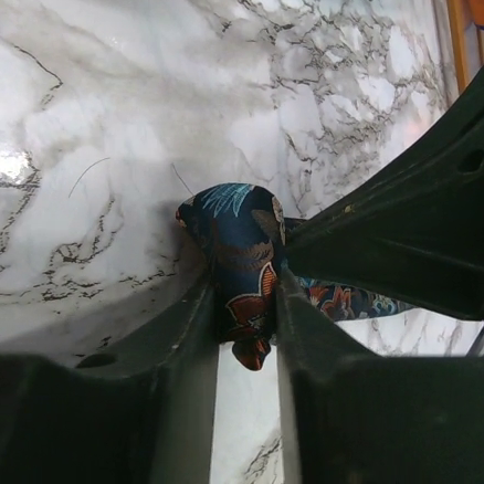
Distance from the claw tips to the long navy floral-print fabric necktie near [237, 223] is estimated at 3.3cm.
